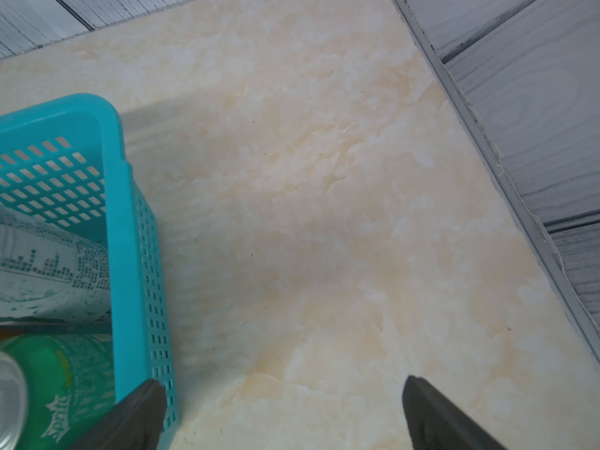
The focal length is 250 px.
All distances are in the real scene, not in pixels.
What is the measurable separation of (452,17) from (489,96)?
0.094 metres

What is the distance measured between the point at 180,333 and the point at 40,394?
110mm

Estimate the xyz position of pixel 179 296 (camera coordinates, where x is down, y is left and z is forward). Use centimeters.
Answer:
(6.1, 11.0, 22.1)

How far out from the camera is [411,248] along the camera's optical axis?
0.746 ft

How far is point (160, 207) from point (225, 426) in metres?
0.193

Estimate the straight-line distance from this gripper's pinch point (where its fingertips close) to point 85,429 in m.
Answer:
0.112

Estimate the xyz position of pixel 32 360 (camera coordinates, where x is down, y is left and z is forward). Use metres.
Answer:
(0.060, 0.128, 0.110)

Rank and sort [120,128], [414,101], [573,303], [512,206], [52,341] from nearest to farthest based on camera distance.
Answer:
[52,341] < [120,128] < [573,303] < [512,206] < [414,101]

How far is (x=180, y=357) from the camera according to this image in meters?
0.205

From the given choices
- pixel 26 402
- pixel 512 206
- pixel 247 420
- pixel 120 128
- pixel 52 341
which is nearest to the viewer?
pixel 26 402

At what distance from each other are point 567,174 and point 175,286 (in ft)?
1.213

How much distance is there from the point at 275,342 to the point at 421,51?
324 millimetres

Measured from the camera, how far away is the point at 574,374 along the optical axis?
194mm

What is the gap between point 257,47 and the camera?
1.016ft

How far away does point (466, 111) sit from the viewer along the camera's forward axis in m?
0.281

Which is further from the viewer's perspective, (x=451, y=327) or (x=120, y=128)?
(x=451, y=327)

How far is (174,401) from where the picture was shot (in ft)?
0.620

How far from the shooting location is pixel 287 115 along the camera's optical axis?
276 millimetres

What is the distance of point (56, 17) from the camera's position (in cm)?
33.6

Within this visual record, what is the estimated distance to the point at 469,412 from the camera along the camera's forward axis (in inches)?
7.41

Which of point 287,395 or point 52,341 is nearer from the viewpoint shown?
point 52,341

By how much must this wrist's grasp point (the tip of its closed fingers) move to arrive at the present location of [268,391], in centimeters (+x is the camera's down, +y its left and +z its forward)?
(7.0, 2.0, 10.3)

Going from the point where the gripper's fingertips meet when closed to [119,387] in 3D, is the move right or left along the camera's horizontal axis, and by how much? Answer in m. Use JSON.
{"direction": "left", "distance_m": 0.078}

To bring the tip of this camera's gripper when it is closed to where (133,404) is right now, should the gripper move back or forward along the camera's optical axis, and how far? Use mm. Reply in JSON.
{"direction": "back", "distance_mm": 24}

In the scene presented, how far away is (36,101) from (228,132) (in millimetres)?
262

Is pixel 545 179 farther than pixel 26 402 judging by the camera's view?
Yes

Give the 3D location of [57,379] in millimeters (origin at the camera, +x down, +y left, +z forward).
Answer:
(69, 116, 111)
